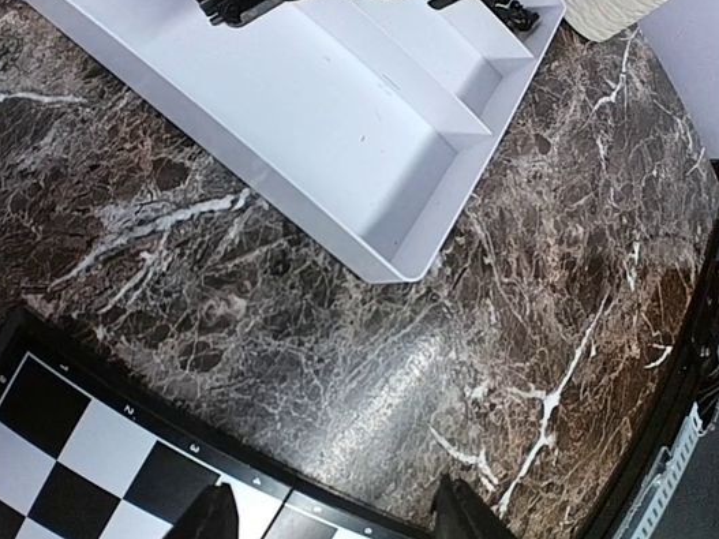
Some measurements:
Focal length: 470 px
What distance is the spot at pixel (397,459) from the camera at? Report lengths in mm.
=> It's about 237 mm away.
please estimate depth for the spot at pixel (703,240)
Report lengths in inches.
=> Looks like 16.7 in.
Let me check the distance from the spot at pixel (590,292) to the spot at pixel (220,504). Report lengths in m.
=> The distance is about 0.308 m.
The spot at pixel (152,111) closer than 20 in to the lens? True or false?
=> True.
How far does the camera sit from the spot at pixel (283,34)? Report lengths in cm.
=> The spot at pixel (283,34) sits about 22.6 cm away.
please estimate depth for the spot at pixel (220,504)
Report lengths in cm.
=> That's 8.1 cm.
